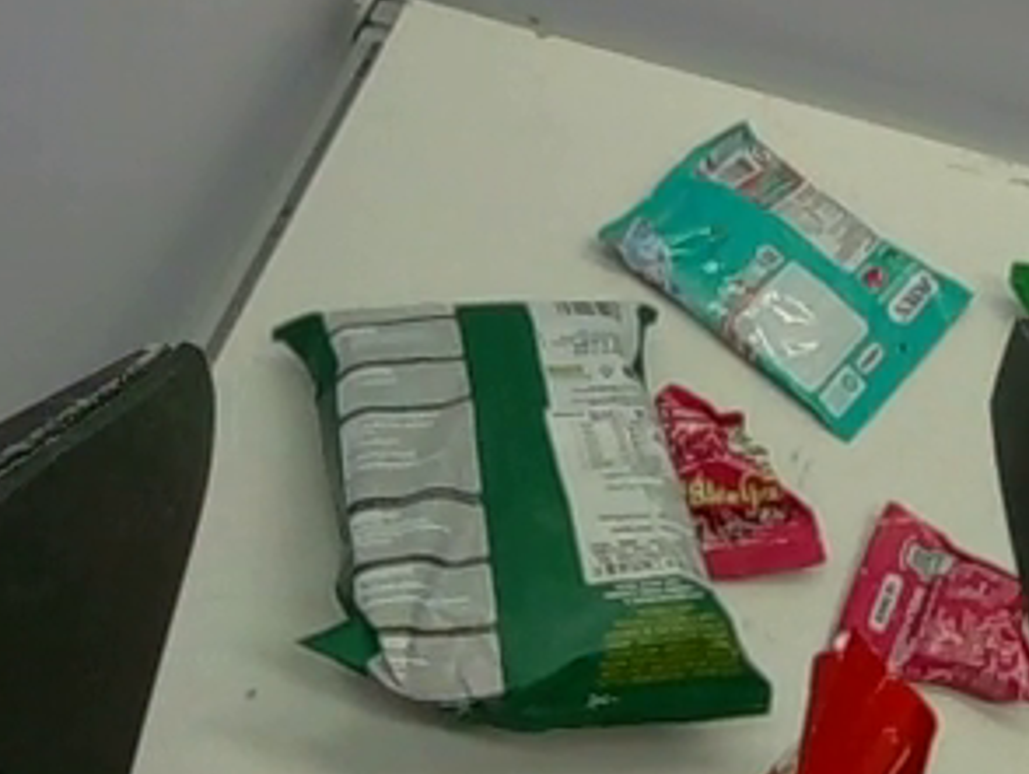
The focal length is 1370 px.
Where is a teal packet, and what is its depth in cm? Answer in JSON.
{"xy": [750, 246], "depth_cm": 76.9}
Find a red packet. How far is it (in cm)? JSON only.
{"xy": [757, 527], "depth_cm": 66.2}
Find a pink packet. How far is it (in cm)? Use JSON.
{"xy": [936, 607], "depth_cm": 64.5}
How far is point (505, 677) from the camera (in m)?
0.525
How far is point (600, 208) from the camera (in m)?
0.802
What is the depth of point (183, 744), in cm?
55.3
